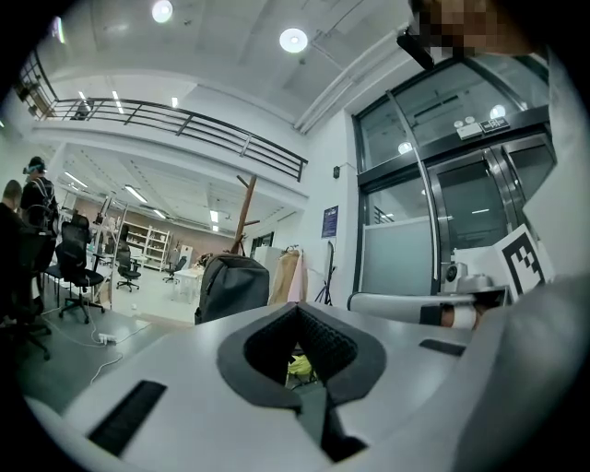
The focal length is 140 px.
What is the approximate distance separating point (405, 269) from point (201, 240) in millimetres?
6716

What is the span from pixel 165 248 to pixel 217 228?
95.88 inches

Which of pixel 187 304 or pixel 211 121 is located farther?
pixel 187 304

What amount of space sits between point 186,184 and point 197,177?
1149 millimetres

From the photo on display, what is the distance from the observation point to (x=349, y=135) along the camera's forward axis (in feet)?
7.092

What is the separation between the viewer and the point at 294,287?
4.634ft

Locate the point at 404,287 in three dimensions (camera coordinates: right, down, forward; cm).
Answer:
(121.9, 57.6, 126.9)

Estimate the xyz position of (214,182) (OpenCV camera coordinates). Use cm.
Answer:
(-138.0, -92.1, 210.7)

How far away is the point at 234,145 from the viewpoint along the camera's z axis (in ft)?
7.625

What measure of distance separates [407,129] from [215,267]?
2.662 meters

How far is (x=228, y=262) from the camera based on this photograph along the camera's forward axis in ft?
1.808

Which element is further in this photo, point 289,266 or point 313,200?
point 313,200

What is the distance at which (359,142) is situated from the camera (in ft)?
7.366

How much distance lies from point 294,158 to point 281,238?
1.948m

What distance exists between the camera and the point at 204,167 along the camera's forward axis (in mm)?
1853

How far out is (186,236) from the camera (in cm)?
508.6

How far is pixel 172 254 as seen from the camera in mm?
4645

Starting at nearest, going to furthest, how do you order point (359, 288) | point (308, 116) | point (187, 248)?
point (359, 288)
point (308, 116)
point (187, 248)

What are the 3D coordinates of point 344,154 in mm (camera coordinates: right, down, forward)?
(817, -1348, 2043)

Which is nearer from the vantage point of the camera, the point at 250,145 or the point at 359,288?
the point at 359,288

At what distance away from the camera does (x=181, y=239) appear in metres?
4.944

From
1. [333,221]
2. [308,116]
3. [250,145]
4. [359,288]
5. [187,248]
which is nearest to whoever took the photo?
[359,288]

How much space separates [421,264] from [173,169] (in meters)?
3.675
